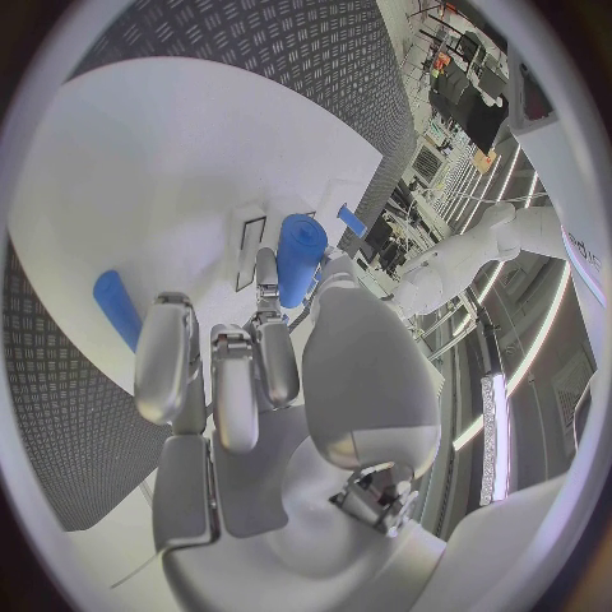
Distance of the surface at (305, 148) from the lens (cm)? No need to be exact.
Somewhere near 11 cm.
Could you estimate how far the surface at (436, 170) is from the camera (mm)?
I'd estimate 1423 mm.
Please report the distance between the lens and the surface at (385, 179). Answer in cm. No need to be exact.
It's roughly 34 cm from the lens.
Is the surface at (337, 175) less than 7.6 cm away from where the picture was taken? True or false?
false
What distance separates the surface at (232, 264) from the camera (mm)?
Roughly 120 mm.
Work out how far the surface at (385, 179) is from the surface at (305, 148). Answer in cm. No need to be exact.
Roughly 34 cm in a straight line.
